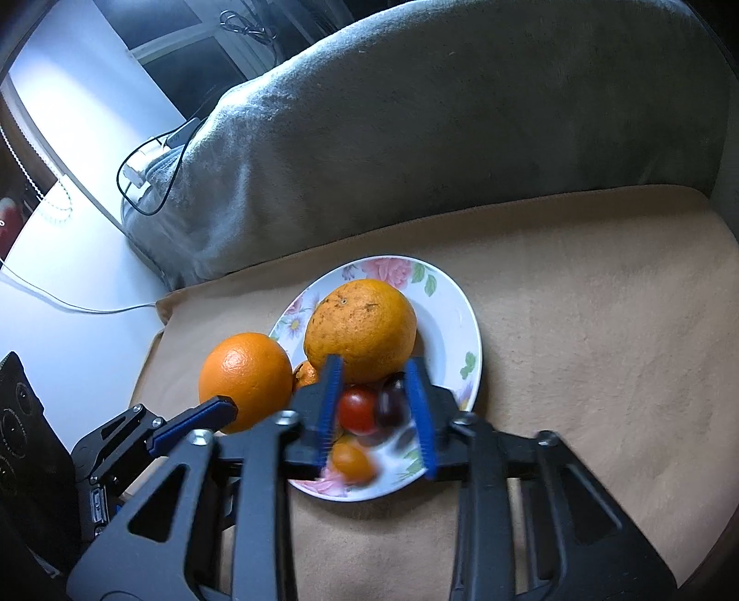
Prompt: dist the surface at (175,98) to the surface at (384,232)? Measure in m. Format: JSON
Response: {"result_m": 0.767}

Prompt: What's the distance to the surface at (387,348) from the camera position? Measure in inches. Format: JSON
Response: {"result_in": 6.3}

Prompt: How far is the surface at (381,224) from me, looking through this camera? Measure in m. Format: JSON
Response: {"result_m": 0.253}

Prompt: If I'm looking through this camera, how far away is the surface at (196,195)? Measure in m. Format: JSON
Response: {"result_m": 0.263}

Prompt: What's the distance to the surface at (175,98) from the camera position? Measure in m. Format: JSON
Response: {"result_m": 0.504}

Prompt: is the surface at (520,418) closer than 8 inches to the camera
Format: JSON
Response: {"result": true}

